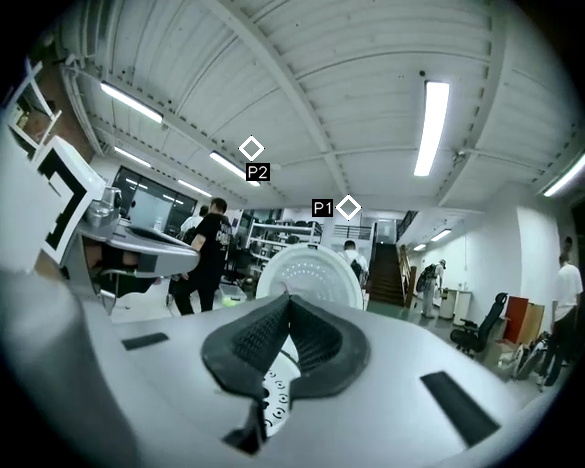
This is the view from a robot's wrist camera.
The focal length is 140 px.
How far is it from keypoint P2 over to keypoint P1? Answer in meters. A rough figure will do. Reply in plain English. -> Straight line: 2.5 metres.
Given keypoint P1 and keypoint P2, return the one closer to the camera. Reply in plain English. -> keypoint P2
